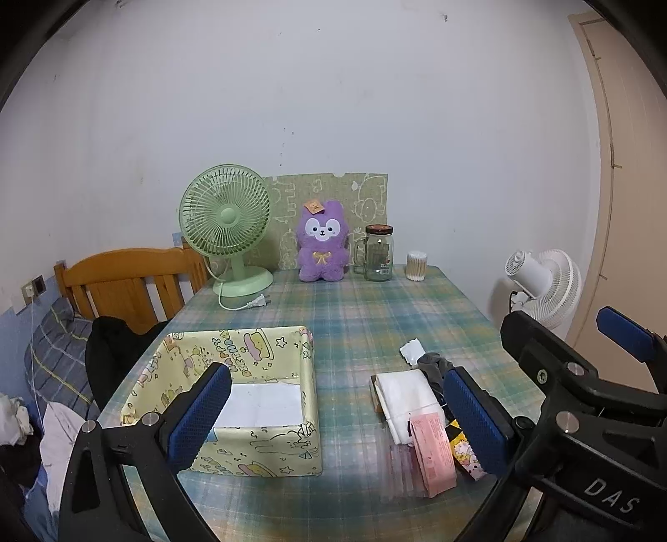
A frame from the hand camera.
estimated depth of pixel (x=399, y=291):
0.620 m
camera depth of pixel (x=436, y=365):
0.294 m
z offset pixel (x=387, y=221) from pixel (x=400, y=311):
0.199 m
closest to lens, pixel (x=498, y=388) or pixel (x=176, y=164):
Pixel (x=498, y=388)
